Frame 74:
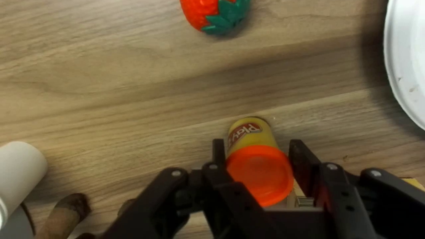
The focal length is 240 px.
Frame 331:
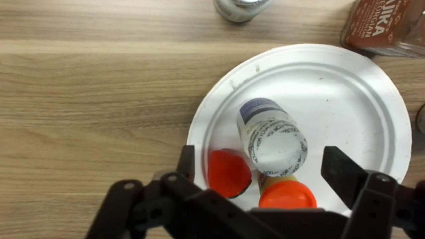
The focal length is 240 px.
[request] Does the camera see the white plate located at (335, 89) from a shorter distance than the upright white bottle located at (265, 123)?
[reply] No
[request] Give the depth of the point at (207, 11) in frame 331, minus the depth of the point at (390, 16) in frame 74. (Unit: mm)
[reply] 68 mm
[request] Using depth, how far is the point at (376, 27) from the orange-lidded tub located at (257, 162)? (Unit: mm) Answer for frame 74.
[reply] About 128 mm
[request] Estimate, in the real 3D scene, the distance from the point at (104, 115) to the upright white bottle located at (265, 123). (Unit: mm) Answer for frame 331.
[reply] About 166 mm
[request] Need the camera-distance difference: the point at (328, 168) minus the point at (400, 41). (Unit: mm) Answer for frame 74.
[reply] About -32 mm
